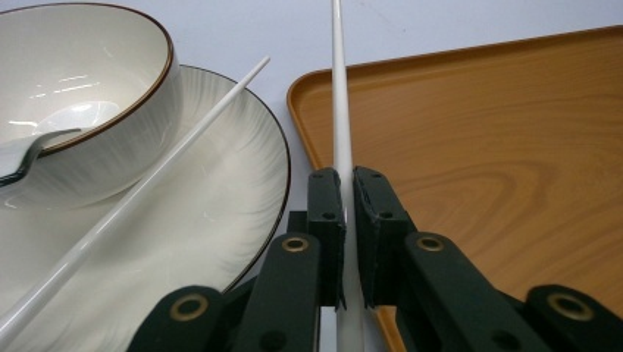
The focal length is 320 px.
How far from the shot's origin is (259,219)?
0.160 meters

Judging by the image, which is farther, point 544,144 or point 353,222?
point 544,144

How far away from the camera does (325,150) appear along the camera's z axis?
0.206m

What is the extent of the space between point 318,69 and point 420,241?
0.219 metres

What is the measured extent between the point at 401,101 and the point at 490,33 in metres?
0.161

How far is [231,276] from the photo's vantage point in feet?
0.439

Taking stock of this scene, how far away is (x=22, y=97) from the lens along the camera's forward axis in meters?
0.164

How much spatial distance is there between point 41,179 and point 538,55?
1.226 ft

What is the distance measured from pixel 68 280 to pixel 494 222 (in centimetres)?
22.0

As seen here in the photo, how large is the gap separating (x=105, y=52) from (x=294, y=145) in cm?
11.9

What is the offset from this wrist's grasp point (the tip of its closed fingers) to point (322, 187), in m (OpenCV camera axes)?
(-0.007, -0.004, -0.022)

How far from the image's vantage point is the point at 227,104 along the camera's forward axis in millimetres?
204

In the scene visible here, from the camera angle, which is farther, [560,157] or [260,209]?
[560,157]

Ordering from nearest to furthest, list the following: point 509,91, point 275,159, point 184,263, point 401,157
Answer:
point 184,263 < point 275,159 < point 401,157 < point 509,91

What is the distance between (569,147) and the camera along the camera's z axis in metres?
0.221

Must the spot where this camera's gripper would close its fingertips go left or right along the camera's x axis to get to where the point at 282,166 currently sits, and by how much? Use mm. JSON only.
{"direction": "left", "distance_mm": 24}

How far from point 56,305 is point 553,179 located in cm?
27.8

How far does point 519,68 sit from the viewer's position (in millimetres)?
278

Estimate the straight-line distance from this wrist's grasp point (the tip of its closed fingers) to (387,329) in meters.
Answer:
0.071

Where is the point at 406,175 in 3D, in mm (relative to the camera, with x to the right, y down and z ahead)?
(58, -1, 197)

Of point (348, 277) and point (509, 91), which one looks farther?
point (509, 91)

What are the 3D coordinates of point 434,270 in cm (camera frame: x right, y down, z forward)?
(2.4, 1.9, 6.2)

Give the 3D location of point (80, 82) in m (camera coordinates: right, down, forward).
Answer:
(-0.129, -0.052, 0.176)

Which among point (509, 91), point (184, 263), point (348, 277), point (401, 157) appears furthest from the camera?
point (509, 91)

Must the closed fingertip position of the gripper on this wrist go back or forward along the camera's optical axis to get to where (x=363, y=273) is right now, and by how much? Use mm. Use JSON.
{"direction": "back", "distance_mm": 30}

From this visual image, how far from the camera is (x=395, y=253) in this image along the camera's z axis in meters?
0.076

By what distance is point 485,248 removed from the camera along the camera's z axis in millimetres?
170
